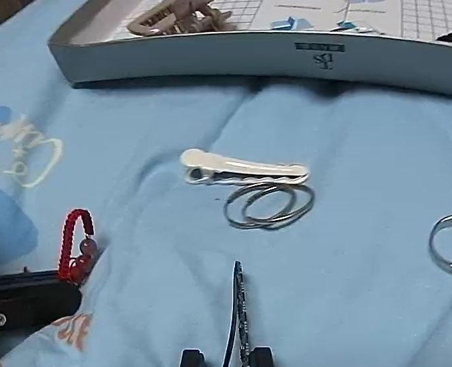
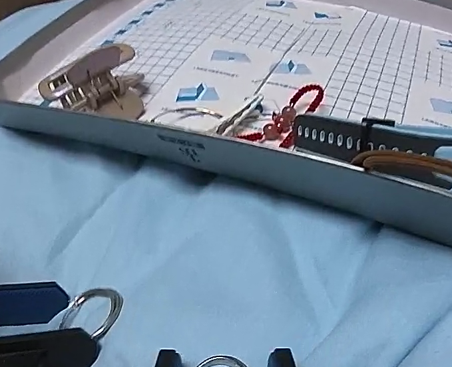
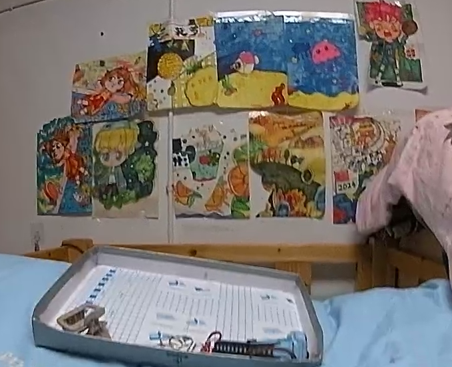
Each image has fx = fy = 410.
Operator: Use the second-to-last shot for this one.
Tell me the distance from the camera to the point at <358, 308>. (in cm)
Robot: Roughly 12.7 cm from the viewpoint.
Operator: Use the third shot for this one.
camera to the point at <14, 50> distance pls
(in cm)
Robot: 150.7 cm from the camera.
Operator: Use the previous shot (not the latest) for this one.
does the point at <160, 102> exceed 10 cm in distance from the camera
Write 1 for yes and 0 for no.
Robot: 1
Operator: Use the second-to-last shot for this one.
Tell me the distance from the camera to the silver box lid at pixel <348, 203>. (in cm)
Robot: 16.2 cm.
